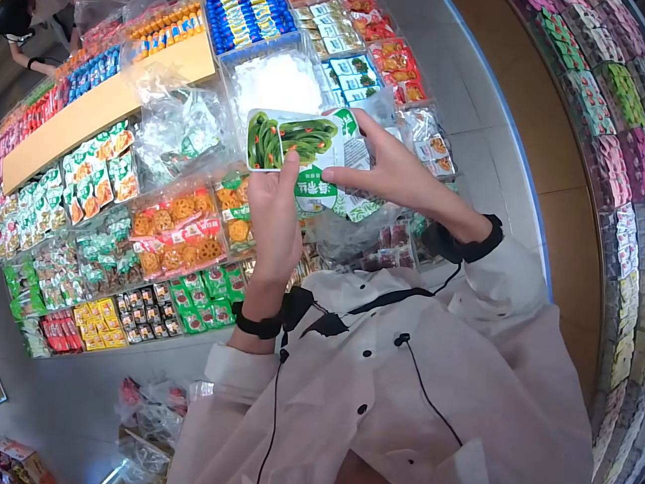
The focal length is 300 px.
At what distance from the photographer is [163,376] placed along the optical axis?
1607mm

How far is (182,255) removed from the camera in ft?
2.468

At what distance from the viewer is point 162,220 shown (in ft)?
2.396

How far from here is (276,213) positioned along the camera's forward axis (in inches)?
12.57

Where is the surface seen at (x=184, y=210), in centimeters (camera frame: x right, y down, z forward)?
(-36.1, -8.3, 73.4)

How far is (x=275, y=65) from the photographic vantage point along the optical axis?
26.28 inches

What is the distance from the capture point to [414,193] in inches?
11.82

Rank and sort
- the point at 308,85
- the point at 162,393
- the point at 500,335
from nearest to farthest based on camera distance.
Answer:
the point at 500,335
the point at 308,85
the point at 162,393

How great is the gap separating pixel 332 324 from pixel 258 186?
0.241m

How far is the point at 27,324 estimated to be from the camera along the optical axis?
929 millimetres

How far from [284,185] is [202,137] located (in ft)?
1.306

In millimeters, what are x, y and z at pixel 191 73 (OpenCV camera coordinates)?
(-290, -384, 564)

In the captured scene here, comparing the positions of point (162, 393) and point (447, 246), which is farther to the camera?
point (162, 393)

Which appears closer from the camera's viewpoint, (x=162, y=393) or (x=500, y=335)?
(x=500, y=335)

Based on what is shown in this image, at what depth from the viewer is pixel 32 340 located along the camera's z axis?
0.908m

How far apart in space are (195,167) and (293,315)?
0.423m

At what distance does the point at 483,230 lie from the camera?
309 millimetres

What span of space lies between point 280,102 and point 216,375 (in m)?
0.621

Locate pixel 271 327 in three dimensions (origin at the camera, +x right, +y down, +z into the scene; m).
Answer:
(-0.065, 0.111, 0.380)

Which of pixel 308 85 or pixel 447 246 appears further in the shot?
pixel 308 85

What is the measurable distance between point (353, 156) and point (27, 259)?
1.289 m

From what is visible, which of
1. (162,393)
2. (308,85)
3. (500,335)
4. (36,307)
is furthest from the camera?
(162,393)

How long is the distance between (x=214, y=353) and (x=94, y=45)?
3.948 ft
